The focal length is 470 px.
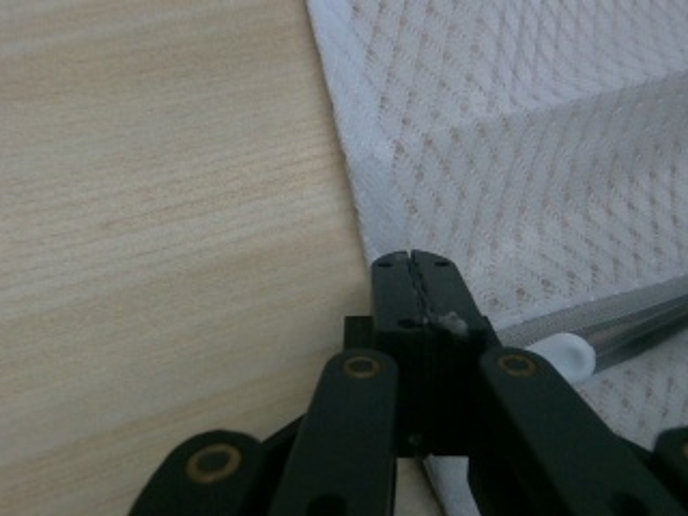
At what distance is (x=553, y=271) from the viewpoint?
111 mm

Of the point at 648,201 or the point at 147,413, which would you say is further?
the point at 648,201

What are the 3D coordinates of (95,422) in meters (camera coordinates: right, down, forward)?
(-0.053, 0.035, 0.103)

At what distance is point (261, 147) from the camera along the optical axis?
116 millimetres

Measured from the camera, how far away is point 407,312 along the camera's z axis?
77 millimetres

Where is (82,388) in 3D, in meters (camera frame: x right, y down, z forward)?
(-0.056, 0.028, 0.103)

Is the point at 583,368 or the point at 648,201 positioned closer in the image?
the point at 583,368

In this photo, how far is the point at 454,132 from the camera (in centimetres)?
12.4

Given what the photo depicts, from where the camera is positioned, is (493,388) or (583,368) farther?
(583,368)

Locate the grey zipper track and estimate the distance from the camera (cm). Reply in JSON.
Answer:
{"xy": [628, 323], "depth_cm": 10.9}

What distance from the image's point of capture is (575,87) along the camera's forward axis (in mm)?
133

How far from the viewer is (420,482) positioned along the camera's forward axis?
9.3cm

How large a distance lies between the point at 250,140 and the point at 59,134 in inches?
1.66

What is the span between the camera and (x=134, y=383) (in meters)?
0.105

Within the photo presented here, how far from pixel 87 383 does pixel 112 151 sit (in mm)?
52

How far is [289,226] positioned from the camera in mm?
114

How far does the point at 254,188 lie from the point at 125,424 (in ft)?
0.197
